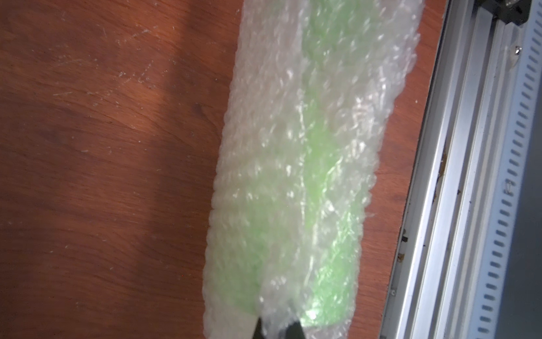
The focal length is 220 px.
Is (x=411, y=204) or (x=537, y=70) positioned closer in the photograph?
(x=411, y=204)

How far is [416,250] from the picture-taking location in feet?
0.68

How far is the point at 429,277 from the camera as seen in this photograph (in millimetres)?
210

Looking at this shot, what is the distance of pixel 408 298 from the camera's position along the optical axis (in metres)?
0.20

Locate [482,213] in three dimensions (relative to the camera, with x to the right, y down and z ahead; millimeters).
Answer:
(228, 44, 224)

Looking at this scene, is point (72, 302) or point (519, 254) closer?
point (72, 302)

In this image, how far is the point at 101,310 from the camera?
0.15 metres

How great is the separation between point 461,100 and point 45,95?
1.165 feet

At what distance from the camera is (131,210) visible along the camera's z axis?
0.15 m

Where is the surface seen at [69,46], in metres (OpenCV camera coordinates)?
(-0.130, -0.074, 0.151)

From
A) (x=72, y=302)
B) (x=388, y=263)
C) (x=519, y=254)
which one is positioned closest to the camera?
(x=72, y=302)

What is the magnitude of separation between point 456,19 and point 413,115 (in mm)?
119

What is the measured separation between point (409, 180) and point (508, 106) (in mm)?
157

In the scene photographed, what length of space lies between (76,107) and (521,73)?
431 millimetres

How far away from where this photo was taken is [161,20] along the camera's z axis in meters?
0.16

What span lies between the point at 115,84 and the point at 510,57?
39.2cm

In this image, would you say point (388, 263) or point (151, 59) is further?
point (388, 263)

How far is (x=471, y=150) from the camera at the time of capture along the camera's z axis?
22.7 centimetres

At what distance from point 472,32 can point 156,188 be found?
347 mm

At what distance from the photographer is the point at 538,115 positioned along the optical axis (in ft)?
0.81

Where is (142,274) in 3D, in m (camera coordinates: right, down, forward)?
(-0.088, 0.068, 0.154)

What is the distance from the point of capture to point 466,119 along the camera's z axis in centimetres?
22.8

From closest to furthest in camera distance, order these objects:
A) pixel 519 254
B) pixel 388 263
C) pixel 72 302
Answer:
pixel 72 302 < pixel 388 263 < pixel 519 254
